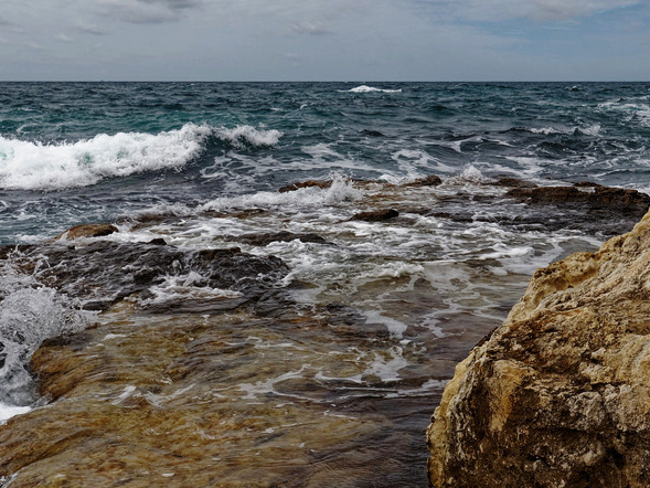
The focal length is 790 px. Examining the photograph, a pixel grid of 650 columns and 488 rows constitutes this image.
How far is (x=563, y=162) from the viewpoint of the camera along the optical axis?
20.6 metres

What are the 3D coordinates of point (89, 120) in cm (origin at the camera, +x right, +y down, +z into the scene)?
(-818, -428, 2902)

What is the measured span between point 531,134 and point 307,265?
18.5m

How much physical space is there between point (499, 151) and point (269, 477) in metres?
19.3

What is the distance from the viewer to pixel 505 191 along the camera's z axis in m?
14.2

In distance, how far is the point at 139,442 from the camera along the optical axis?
14.7ft

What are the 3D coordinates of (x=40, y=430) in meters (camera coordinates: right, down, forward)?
(-1.65, 1.09, 4.75)

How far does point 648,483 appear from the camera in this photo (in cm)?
241

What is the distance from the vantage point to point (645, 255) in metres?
3.43

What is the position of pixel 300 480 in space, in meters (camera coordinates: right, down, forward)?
(-0.12, 1.17, 3.89)

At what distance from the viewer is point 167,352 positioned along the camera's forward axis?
6.09m

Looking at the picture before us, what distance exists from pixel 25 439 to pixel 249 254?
4.52 meters

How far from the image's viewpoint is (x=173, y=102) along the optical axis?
4068 centimetres

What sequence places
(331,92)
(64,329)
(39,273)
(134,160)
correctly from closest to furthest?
(64,329), (39,273), (134,160), (331,92)

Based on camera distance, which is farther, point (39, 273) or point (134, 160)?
point (134, 160)

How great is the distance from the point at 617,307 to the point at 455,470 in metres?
0.90

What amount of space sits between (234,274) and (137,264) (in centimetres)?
110

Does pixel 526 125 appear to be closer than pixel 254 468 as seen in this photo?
No

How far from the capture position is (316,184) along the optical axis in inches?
592

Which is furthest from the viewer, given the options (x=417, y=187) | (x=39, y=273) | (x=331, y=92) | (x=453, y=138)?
(x=331, y=92)

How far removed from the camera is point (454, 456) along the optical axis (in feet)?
9.88

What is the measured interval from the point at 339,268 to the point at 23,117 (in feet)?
82.2

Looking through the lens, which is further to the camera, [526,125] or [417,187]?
[526,125]
